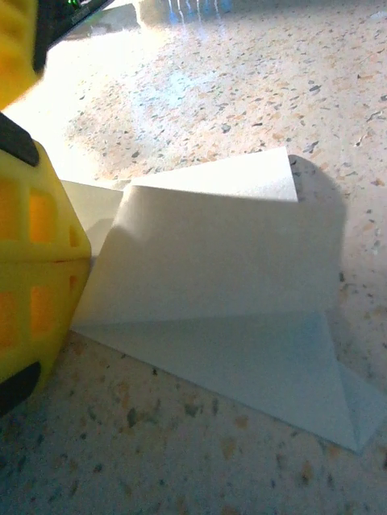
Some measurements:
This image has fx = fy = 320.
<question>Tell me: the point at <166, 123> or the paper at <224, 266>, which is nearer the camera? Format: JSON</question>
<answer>{"estimate": "paper at <224, 266>"}</answer>
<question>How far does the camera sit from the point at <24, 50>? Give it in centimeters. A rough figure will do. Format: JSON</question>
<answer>{"estimate_cm": 12}</answer>
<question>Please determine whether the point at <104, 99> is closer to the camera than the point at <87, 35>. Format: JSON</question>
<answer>{"estimate": true}</answer>
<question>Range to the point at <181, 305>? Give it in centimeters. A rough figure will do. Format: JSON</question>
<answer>{"estimate_cm": 7}</answer>
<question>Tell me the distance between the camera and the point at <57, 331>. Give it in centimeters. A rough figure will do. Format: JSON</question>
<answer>{"estimate_cm": 7}</answer>
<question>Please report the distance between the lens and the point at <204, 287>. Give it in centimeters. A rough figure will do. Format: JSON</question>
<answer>{"estimate_cm": 7}</answer>
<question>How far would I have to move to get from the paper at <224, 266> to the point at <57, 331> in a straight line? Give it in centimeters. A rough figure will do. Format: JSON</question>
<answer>{"estimate_cm": 4}</answer>
